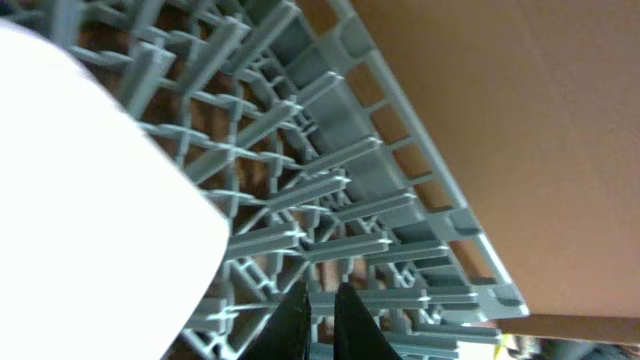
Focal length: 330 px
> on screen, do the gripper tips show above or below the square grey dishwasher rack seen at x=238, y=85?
The gripper tips appear below the square grey dishwasher rack seen at x=238, y=85 in the image.
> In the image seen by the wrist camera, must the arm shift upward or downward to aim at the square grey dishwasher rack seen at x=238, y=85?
Up.
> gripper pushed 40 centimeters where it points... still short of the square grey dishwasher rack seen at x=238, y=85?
no
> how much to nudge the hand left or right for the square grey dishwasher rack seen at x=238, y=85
Probably 7 centimeters to the left.
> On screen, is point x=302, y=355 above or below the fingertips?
Point x=302, y=355 appears below the fingertips in the shot.
